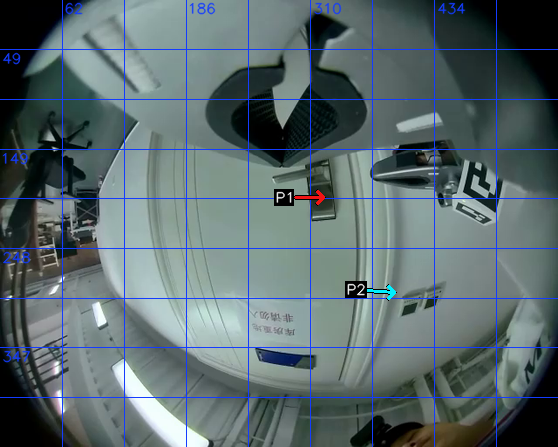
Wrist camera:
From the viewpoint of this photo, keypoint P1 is 35.2 cm away.
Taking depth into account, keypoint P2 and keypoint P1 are 39.6 cm apart.
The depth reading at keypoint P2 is 32.5 cm.
